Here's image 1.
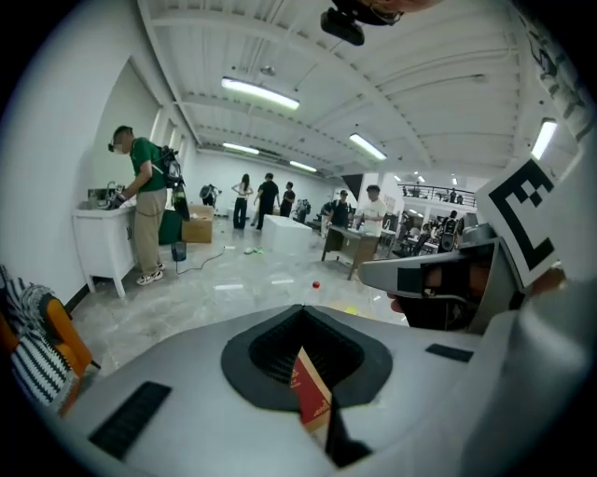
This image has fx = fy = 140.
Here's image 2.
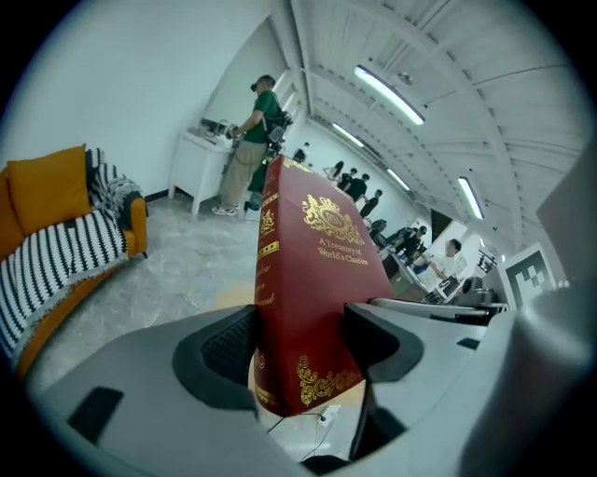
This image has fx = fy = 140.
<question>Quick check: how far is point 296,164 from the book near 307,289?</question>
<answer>approx. 13cm</answer>
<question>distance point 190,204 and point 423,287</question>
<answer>approx. 326cm</answer>
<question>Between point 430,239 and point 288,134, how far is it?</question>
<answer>approx. 609cm</answer>
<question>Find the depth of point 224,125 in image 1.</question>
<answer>approx. 284cm</answer>
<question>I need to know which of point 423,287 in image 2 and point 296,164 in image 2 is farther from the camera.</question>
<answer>point 423,287 in image 2</answer>
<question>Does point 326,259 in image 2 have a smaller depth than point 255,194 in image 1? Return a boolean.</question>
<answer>true</answer>
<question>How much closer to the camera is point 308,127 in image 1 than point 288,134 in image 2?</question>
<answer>111cm</answer>
